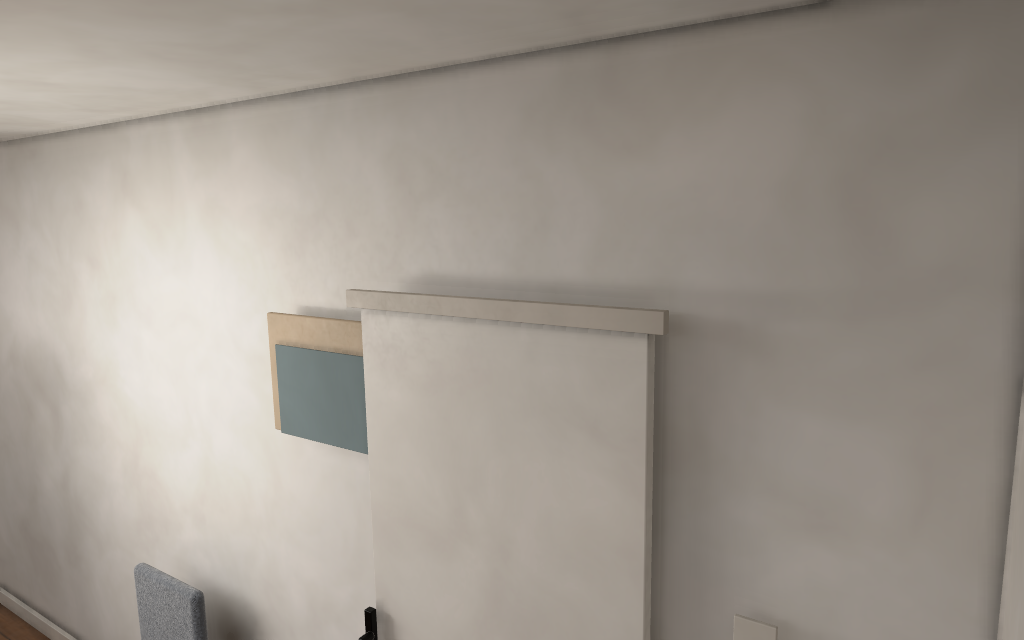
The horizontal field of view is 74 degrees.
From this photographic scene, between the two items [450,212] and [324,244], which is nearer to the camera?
[450,212]

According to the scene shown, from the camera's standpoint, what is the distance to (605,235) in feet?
5.369

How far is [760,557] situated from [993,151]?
93.6 cm

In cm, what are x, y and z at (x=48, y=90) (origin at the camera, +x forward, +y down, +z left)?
(207.7, -69.5, 140.4)

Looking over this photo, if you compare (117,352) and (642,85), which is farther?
(117,352)

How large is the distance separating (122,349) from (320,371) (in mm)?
1417

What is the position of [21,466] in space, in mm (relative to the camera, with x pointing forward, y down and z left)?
(3810, 814, 2726)

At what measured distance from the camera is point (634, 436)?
153.3cm

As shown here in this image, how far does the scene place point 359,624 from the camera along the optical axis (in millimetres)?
2353

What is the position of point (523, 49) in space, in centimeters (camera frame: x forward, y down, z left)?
(165.7, -65.4, -2.8)

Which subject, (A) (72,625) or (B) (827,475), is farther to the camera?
(A) (72,625)

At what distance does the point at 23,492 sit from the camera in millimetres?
3846

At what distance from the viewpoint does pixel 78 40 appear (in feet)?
4.936

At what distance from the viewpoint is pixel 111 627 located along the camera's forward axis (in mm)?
3451

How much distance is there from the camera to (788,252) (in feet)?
4.632

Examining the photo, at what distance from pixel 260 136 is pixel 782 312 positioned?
5.744 feet

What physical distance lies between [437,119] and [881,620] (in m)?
1.579

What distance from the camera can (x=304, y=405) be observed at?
2.191 meters

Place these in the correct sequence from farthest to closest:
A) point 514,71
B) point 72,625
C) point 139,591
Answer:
point 72,625 > point 139,591 > point 514,71

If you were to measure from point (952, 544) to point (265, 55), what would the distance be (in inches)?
72.47

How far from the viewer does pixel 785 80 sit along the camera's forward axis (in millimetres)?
1370

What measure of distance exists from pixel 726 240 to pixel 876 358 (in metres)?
0.378

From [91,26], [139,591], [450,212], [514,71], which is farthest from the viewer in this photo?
[139,591]
